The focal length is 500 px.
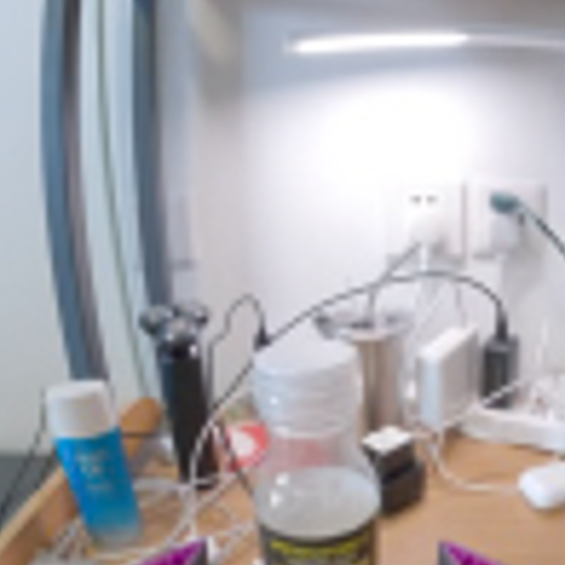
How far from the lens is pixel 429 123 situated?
54.3 centimetres

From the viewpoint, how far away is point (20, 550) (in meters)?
0.318

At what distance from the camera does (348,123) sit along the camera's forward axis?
558 mm

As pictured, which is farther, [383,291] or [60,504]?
[383,291]

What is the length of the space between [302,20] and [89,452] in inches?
20.01

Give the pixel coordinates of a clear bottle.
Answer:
[319, 556]

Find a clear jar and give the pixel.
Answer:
(308, 394)

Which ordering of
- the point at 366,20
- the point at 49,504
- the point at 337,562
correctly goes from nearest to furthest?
the point at 337,562
the point at 49,504
the point at 366,20

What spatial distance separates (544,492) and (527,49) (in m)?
0.492

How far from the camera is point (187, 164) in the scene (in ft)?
1.948

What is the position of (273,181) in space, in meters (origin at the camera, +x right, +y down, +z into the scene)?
(-0.011, -0.119, 0.582)

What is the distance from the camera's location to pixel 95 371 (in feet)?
1.452

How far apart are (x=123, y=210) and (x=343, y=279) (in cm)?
27.7

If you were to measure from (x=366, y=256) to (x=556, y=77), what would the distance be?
328 millimetres

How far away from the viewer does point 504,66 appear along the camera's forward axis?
0.515m

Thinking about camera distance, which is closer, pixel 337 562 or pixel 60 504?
pixel 337 562

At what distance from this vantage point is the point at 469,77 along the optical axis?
20.66 inches

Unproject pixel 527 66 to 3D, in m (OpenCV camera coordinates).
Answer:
(0.282, -0.269, 0.510)

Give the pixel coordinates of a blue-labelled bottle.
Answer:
(89, 458)

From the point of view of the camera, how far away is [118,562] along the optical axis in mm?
330
